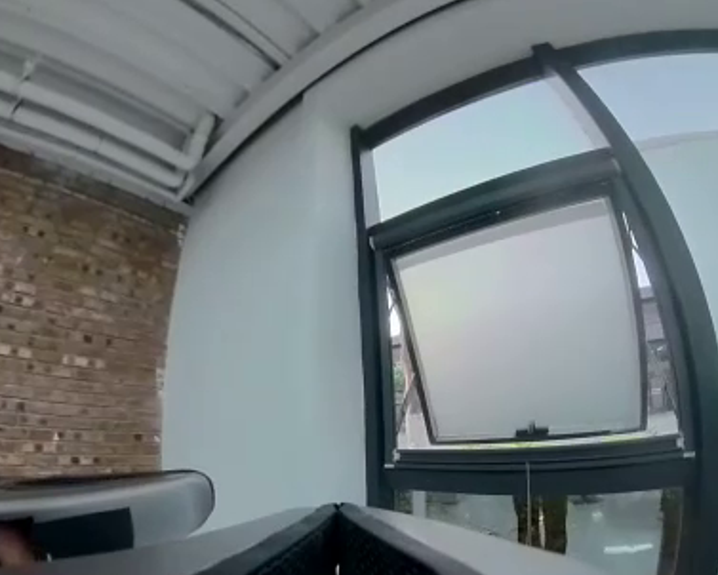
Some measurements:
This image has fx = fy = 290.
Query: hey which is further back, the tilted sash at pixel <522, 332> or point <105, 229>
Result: point <105, 229>
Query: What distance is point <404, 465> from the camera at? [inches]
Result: 29.3 in
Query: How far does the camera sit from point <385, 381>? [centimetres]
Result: 88.6 cm
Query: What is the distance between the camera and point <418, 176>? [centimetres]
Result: 125.1 cm
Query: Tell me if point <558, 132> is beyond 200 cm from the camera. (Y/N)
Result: N
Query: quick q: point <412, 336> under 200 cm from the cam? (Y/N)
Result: Y
